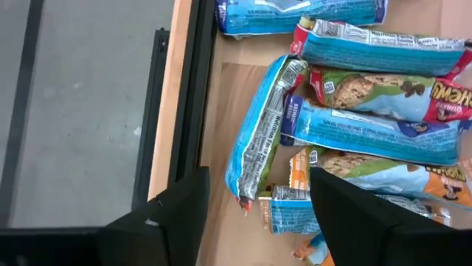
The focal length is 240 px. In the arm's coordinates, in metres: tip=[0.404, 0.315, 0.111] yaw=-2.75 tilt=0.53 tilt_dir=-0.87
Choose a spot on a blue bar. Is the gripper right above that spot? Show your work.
Blue bar: at (260, 140)
Spot straight below the gripper: (268, 174)
Gap right in the image ≈ -0.005 m
Gap up in the image ≈ 0.025 m
Image right, in the arm's axes = (cos(yaw), sin(yaw)) = (cos(-2.75), sin(-2.75)) = (-0.924, -0.382)
Image up, in the arm's axes = (-sin(yaw), cos(yaw)) = (0.382, -0.924)
Move = gap right · image right + gap up · image up = -0.005 · (-0.924, -0.382) + 0.025 · (0.382, -0.924) = (0.014, -0.021) m
New position = tip + move = (0.404, 0.315) + (0.014, -0.021) = (0.418, 0.294) m
Length of the move = √(0.014² + (-0.021)²) = 0.025 m
Lined up (within 0.02 m)? 0.025 ≥ 0.02, so no
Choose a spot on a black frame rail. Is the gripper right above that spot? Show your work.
Black frame rail: at (188, 95)
Spot straight below the gripper: (268, 174)
Gap right in the image ≈ -0.063 m
Gap up in the image ≈ 0.063 m
Image right, in the arm's axes = (cos(yaw), sin(yaw)) = (cos(-2.75), sin(-2.75)) = (-0.924, -0.382)
Image up, in the arm's axes = (-sin(yaw), cos(yaw)) = (0.382, -0.924)
Move = gap right · image right + gap up · image up = -0.063 · (-0.924, -0.382) + 0.063 · (0.382, -0.924) = (0.082, -0.034) m
New position = tip + move = (0.404, 0.315) + (0.082, -0.034) = (0.486, 0.281) m
Length of the move = √(0.082² + (-0.034)²) = 0.089 m
Lined up (within 0.02 m)? 0.089 ≥ 0.02, so no
